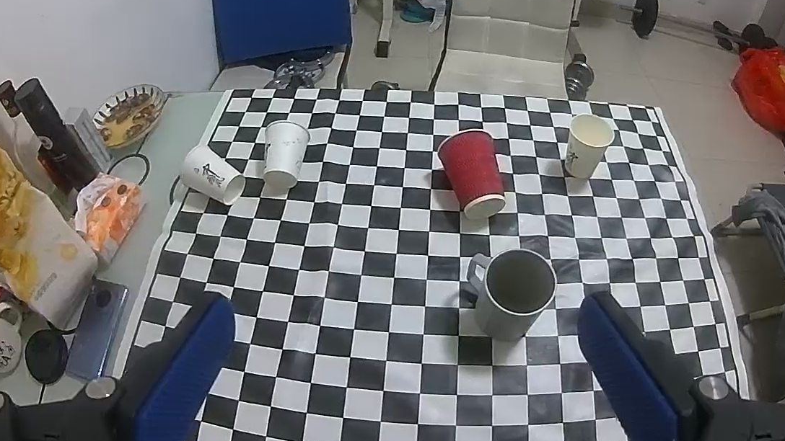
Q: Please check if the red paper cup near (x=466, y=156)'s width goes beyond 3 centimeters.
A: Yep.
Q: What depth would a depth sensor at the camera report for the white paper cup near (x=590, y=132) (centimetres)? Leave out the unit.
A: 63.0
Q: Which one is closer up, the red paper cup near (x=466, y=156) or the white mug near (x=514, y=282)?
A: white mug
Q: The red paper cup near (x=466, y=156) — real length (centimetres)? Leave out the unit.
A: 12.5
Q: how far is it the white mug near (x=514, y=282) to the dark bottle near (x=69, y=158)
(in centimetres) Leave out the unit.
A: 67.4
